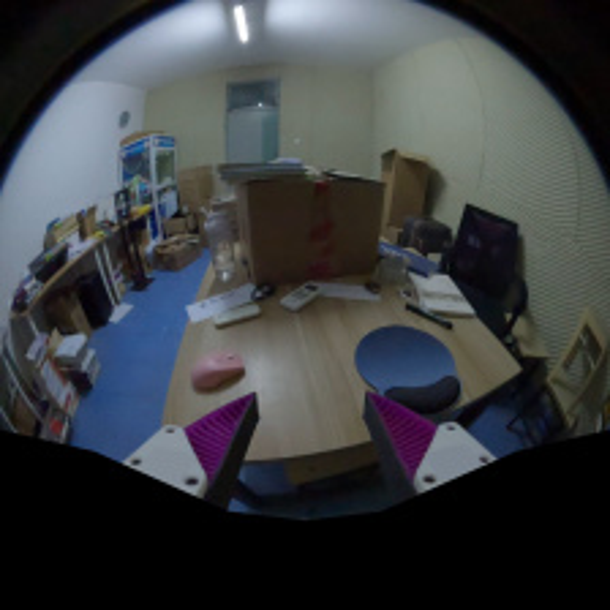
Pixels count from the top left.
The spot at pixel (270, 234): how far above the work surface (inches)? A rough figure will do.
6 inches
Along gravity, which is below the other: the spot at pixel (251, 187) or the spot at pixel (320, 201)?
the spot at pixel (320, 201)
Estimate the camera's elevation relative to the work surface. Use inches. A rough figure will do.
14 inches
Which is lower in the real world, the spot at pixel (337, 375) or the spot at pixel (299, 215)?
the spot at pixel (337, 375)
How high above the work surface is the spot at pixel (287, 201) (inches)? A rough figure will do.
10 inches
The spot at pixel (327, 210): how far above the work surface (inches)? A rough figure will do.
9 inches
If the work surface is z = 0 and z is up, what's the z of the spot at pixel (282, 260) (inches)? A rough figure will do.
3 inches
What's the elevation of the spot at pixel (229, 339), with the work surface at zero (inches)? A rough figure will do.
0 inches
